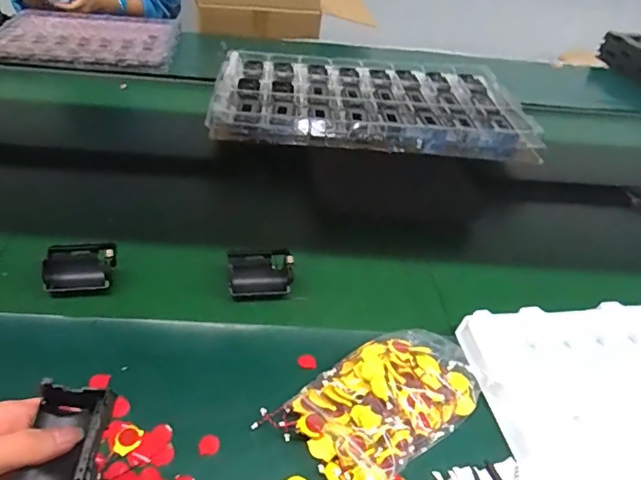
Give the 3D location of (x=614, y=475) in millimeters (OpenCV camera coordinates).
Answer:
(239, 193, 431)

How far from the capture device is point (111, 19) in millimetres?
1208

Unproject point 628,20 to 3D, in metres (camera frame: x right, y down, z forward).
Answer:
(1.363, -0.978, 2.349)

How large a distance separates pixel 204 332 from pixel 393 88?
0.599m

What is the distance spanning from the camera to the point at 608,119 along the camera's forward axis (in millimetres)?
1046

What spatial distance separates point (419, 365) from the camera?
461 mm

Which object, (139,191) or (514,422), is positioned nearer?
(514,422)

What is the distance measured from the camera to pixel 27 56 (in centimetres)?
98.0

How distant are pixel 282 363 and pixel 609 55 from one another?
4.426 feet

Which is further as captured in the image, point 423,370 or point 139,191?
point 139,191

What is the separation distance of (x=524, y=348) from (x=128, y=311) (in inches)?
15.88

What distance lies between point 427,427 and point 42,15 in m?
1.298

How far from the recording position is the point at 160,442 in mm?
397

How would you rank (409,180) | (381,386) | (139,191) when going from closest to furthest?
(381,386) → (409,180) → (139,191)

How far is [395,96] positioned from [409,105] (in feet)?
0.137

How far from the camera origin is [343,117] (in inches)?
31.24

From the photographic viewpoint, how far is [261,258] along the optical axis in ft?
1.862

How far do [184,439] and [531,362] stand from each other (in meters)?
0.333

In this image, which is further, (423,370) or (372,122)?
(372,122)

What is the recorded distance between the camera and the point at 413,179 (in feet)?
2.125

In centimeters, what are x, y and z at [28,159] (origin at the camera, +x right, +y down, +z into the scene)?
(-43.2, -11.9, 71.4)

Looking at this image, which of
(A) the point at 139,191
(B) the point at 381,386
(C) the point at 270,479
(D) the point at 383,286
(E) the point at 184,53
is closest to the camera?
(C) the point at 270,479

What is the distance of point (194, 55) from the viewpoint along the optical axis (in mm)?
1138
